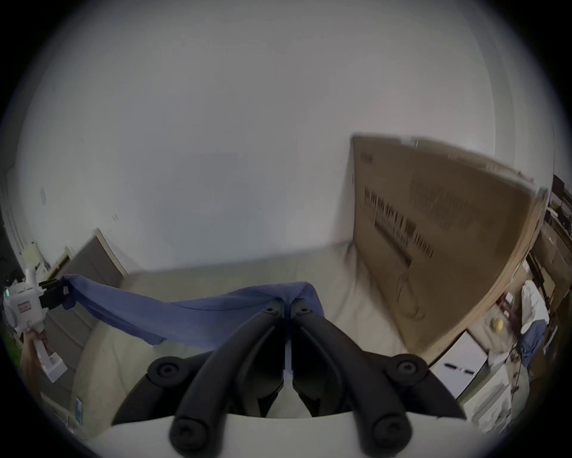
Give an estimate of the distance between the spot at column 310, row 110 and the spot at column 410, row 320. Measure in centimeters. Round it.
72 cm

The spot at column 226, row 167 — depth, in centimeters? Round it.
59 cm

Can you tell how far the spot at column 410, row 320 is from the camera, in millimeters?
329 mm

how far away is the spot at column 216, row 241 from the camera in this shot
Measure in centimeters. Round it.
76 cm

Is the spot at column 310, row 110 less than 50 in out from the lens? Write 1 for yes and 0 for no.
1

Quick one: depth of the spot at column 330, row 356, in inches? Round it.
2 in

